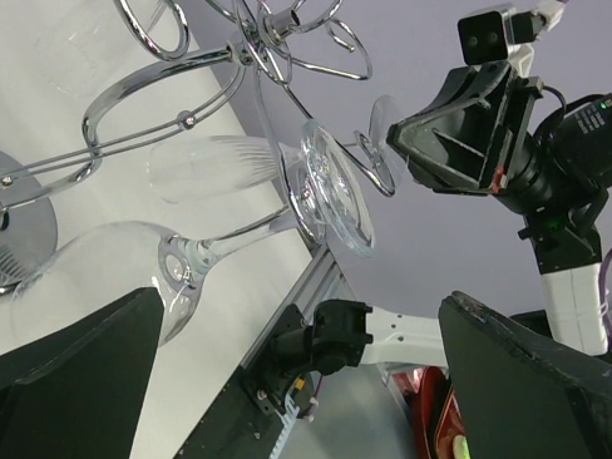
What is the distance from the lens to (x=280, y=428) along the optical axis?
66.7 centimetres

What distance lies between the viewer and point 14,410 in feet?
0.24

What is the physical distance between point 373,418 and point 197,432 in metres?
0.46

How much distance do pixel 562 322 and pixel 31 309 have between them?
0.55 meters

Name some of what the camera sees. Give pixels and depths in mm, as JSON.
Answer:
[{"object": "red tray", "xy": [439, 439], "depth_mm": 1031}]

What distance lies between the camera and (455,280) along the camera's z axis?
0.92 meters

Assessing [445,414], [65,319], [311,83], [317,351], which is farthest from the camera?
[445,414]

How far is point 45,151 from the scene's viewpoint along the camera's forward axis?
1.650 feet

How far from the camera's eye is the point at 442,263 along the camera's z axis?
3.010ft

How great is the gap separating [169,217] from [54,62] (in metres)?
0.22

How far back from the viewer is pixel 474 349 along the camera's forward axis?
0.392 ft

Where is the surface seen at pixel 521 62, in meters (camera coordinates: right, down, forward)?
(0.169, -0.132, 0.390)

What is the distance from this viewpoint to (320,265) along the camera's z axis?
3.064ft

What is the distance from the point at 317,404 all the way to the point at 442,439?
17.35 inches

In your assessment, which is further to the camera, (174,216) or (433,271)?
(433,271)

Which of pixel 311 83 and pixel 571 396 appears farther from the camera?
pixel 311 83

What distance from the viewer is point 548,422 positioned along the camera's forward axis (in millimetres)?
84

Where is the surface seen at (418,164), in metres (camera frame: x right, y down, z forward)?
(0.079, -0.046, 0.350)
